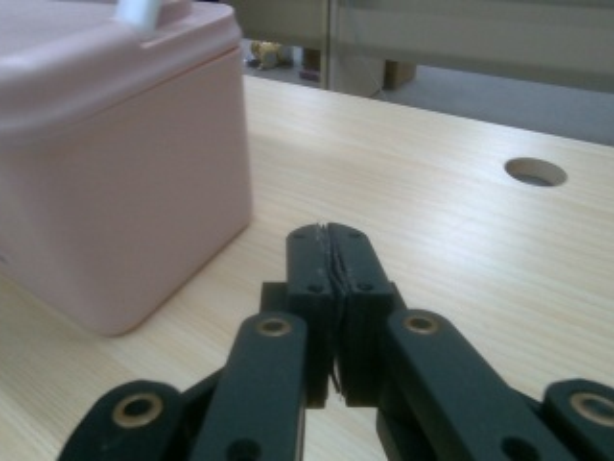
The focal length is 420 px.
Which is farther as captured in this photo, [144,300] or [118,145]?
[144,300]

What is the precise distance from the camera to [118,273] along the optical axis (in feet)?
0.700

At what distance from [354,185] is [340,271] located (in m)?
0.276

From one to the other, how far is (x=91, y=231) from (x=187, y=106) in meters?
0.078

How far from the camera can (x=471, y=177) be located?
1.214 ft

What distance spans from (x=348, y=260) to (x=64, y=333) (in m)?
0.217

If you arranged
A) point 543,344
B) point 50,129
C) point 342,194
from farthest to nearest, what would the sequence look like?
point 342,194 > point 543,344 > point 50,129

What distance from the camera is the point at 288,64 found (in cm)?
259.7

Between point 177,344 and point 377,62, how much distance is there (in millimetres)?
2078

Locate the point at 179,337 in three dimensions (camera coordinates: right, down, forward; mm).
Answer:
(-73, 61, 236)

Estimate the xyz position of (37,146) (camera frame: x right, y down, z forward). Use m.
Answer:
(-0.105, -0.033, 0.157)

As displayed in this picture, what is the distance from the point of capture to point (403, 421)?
70 millimetres

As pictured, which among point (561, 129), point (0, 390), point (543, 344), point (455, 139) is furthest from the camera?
point (561, 129)

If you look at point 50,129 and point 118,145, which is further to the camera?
point 118,145

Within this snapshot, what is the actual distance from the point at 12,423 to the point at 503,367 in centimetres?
25.0

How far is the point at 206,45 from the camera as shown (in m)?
0.209

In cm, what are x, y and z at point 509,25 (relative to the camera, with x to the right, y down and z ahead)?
(65.1, -66.0, 137.2)

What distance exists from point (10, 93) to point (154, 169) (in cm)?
7.2

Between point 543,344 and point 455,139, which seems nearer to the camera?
point 543,344

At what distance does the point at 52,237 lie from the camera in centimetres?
19.1

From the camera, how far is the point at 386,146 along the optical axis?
16.28 inches

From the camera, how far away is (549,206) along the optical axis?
0.337m

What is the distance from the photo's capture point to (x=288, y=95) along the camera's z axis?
51.7 cm
